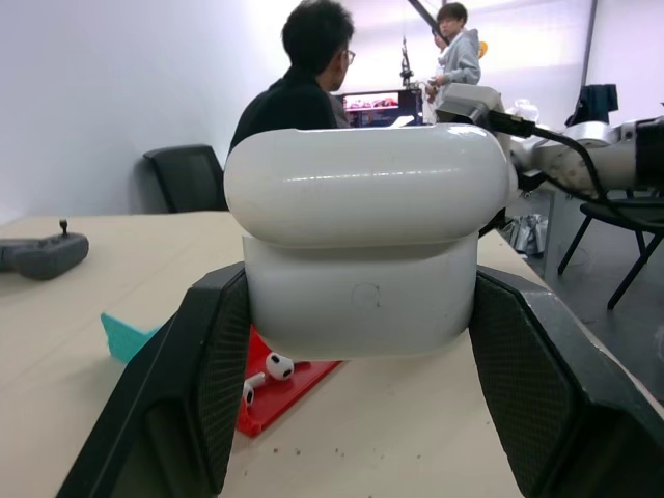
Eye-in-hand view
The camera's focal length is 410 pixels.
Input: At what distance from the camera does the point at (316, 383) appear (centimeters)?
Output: Somewhere near 29.0 centimeters.
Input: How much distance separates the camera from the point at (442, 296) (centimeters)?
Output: That's 8.4 centimeters.
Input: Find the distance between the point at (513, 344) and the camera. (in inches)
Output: That's 2.9 inches.
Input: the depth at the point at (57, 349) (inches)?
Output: The camera is 13.8 inches from the point at (57, 349).
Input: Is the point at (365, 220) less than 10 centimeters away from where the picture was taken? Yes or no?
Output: Yes
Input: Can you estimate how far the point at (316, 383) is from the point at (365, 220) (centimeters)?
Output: Looks like 23.7 centimeters.
